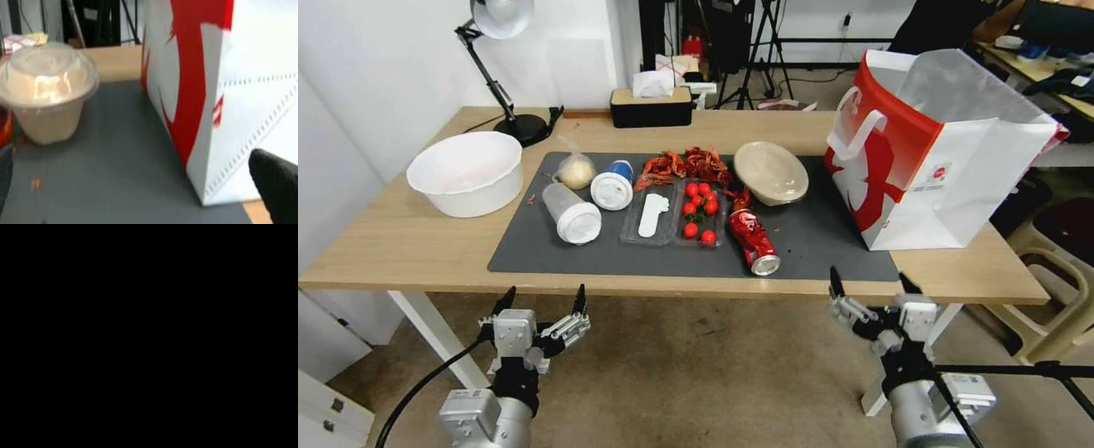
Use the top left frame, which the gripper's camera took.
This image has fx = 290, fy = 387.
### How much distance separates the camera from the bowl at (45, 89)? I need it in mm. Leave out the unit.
344

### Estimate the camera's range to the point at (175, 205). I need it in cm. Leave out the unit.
29.0

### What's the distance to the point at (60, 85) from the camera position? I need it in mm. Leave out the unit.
354

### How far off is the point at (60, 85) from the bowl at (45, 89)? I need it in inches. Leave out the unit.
0.8

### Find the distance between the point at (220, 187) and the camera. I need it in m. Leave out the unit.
0.285

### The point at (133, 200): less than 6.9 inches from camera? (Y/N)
N

